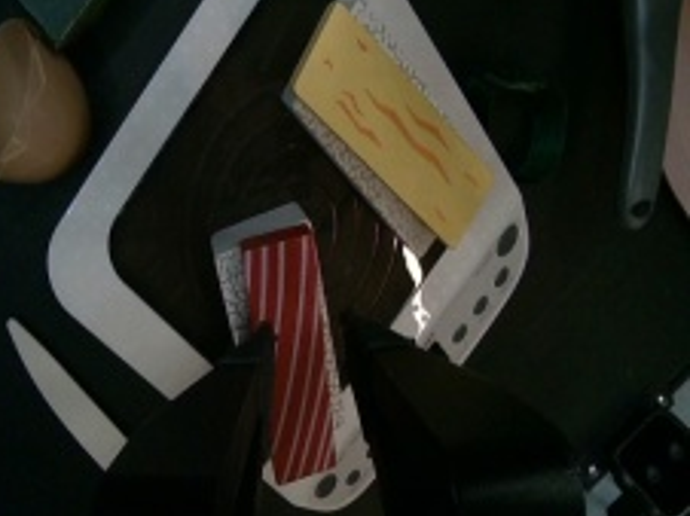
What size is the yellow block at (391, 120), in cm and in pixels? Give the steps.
True size ~ 7.8 cm
Edges: (313, 42), (477, 207)
Apparent size = sqrt((477 - 313)**2 + (207 - 42)**2) = 233 px
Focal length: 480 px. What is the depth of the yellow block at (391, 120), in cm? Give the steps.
Distance from the camera = focal length * true size / apparent size = 480 * 7.8 / 233 = 16.1 cm
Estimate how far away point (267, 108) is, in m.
0.184
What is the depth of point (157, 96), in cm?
16.9
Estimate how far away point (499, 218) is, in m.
0.224
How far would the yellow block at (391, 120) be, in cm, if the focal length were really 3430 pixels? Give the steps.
Distance from the camera = focal length * true size / apparent size = 3430 * 7.8 / 233 = 114.8 cm
